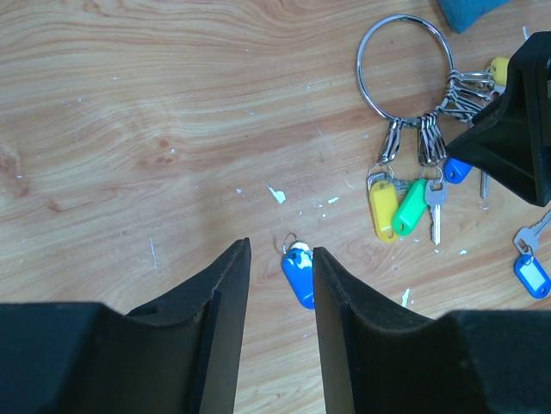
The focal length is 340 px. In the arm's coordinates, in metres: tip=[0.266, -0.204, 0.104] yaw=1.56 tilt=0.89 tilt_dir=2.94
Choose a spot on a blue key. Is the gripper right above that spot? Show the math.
Blue key: pixel (297, 260)
Where the gripper would land: (251, 235)
Error right in the image ≈ 0.033 m
Error up in the image ≈ -0.019 m
Image right, in the arm's axes = (cos(yaw), sin(yaw)) = (cos(1.56), sin(1.56)) = (0.011, 1.000)
Image up, in the arm's axes = (-sin(yaw), cos(yaw)) = (-1.000, 0.011)
Move = error right · image right + error up · image up = 0.033 · (0.011, 1.000) + (-0.019) · (-1.000, 0.011) = (0.019, 0.033) m
Target = tip + move = (0.266, -0.204) + (0.019, 0.033) = (0.285, -0.171) m
Distance to move = √(0.019² + 0.033²) = 0.038 m
Lined up (within 0.02 m)? 0.038 ≥ 0.02, so no
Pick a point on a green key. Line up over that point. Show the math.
Green key: pixel (408, 215)
Where the gripper would land: (251, 235)
Error right in the image ≈ 0.121 m
Error up in the image ≈ 0.015 m
Image right, in the arm's axes = (cos(yaw), sin(yaw)) = (cos(1.56), sin(1.56)) = (0.011, 1.000)
Image up, in the arm's axes = (-sin(yaw), cos(yaw)) = (-1.000, 0.011)
Move = error right · image right + error up · image up = 0.121 · (0.011, 1.000) + 0.015 · (-1.000, 0.011) = (-0.014, 0.121) m
Target = tip + move = (0.266, -0.204) + (-0.014, 0.121) = (0.252, -0.083) m
Distance to move = √((-0.014)² + 0.121²) = 0.122 m
Lined up before the move (within 0.02 m)? 0.122 ≥ 0.02, so no
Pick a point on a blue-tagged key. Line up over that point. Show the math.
Blue-tagged key: pixel (456, 170)
Where the gripper would land: (251, 235)
Error right in the image ≈ 0.164 m
Error up in the image ≈ 0.053 m
Image right, in the arm's axes = (cos(yaw), sin(yaw)) = (cos(1.56), sin(1.56)) = (0.011, 1.000)
Image up, in the arm's axes = (-sin(yaw), cos(yaw)) = (-1.000, 0.011)
Move = error right · image right + error up · image up = 0.164 · (0.011, 1.000) + 0.053 · (-1.000, 0.011) = (-0.051, 0.165) m
Target = tip + move = (0.266, -0.204) + (-0.051, 0.165) = (0.215, -0.039) m
Distance to move = √((-0.051)² + 0.165²) = 0.173 m
Lined up before the move (within 0.02 m)? 0.173 ≥ 0.02, so no
